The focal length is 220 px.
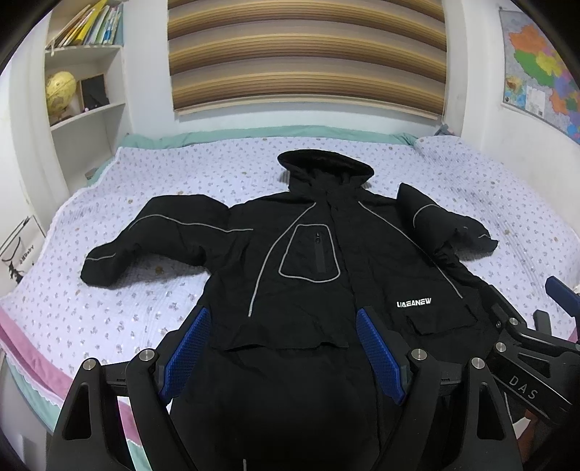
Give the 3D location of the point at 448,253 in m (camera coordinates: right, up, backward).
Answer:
(0.324, -0.014, -0.352)

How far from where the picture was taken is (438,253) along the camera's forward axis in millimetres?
350

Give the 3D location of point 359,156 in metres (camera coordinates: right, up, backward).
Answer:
(0.300, 0.369, -0.820)

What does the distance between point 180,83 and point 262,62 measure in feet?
1.32

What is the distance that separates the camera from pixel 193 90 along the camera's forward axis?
0.79 m

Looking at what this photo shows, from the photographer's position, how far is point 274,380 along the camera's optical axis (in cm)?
22.5

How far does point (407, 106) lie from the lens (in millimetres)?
806

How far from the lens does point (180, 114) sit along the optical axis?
33.93 inches

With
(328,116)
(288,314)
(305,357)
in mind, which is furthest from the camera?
(328,116)

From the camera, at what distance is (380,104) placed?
0.82 metres

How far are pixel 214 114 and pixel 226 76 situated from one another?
0.21m

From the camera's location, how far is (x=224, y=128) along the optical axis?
3.143 feet

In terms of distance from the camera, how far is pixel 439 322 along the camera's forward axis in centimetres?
27.7

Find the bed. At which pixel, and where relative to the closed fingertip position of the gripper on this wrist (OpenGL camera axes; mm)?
(127, 308), offset (-288, -78, -185)

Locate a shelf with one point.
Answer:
(87, 113)

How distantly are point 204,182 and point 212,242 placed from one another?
37.5 cm

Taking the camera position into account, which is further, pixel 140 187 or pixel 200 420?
pixel 140 187

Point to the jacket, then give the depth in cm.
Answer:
(308, 275), 37.4 cm

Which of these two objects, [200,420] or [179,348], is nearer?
[179,348]

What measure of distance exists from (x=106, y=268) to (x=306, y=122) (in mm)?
1003
